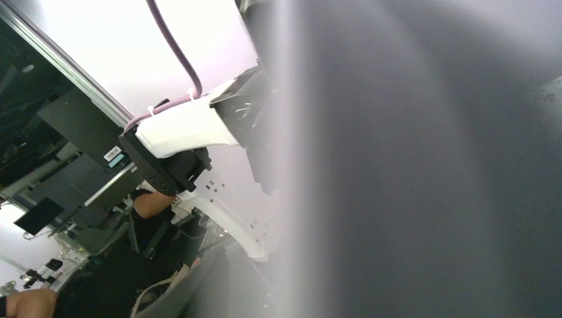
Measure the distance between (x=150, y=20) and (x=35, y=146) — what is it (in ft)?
15.053

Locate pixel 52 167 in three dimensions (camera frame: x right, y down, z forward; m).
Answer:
(-2.888, 0.080, 3.532)

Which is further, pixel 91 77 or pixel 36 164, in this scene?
pixel 36 164

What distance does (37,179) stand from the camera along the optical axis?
10.684 feet

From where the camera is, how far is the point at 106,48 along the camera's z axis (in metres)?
0.687

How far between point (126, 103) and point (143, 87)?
7.9 cm

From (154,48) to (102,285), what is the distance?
3.810ft

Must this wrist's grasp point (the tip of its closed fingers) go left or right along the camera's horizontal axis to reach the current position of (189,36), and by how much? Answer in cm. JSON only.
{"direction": "left", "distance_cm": 21.4}

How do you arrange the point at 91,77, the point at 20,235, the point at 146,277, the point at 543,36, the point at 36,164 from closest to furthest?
the point at 543,36
the point at 91,77
the point at 146,277
the point at 20,235
the point at 36,164

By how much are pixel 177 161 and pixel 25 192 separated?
141.23 inches

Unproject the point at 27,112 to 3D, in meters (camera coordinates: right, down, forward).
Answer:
(-3.544, -0.676, 3.918)

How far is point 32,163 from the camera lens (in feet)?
12.008

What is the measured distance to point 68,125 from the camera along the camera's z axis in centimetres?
83.8

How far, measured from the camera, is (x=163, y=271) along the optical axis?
58.84 inches

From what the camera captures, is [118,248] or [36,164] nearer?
[118,248]

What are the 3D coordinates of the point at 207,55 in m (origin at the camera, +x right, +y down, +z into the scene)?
(-0.176, -0.251, 0.670)

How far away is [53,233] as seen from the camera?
9.279 ft

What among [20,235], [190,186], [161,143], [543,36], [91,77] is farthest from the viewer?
[20,235]

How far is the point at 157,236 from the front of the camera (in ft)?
12.176

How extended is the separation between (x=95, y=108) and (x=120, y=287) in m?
0.898

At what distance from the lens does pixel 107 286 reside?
1.295 meters

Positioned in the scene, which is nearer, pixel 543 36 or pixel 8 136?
pixel 543 36

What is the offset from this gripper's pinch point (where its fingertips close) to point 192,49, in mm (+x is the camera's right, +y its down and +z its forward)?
(-213, -297, 570)

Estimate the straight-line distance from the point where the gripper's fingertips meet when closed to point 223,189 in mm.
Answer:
424

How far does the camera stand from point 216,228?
1155 millimetres

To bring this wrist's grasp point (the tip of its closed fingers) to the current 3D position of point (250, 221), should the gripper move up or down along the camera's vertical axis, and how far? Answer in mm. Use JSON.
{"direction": "down", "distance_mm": 75}

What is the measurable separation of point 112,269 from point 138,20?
3.994 ft
